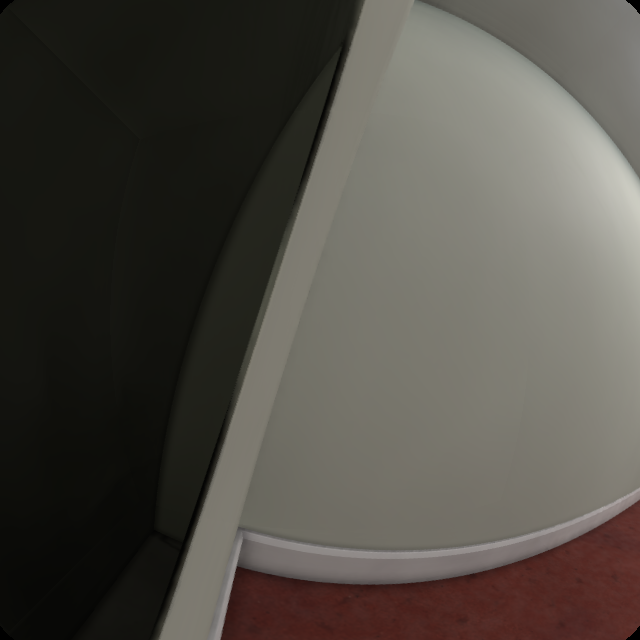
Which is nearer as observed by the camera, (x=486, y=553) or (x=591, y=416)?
(x=486, y=553)

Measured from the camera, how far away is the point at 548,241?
49.8 cm

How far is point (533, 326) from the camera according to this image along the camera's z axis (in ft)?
1.51

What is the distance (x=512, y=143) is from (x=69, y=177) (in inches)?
37.88

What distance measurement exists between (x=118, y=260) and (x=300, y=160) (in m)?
0.39

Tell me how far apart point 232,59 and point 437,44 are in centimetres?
108.2

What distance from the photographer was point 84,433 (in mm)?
161

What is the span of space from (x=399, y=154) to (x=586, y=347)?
2.382 feet

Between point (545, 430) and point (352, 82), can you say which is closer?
point (352, 82)

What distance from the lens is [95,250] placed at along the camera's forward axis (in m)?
0.14

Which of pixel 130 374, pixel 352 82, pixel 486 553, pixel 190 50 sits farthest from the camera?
pixel 486 553

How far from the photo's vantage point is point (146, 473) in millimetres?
304

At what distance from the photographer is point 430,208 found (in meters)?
0.46

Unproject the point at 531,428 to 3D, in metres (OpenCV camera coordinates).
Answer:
(0.481, 0.247, 0.438)

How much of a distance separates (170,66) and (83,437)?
32.4 cm

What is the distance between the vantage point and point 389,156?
18.29 inches

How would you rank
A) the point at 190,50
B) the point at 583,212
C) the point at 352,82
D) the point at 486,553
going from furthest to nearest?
the point at 583,212, the point at 486,553, the point at 190,50, the point at 352,82

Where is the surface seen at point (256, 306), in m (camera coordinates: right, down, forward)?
(-0.099, -0.021, 0.407)

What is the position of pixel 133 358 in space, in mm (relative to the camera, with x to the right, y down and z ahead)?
(-201, 41, 237)

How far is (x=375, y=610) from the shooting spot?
0.27m

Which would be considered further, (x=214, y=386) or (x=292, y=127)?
(x=292, y=127)

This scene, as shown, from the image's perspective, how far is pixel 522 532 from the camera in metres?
0.41

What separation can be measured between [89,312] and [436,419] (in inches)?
19.68
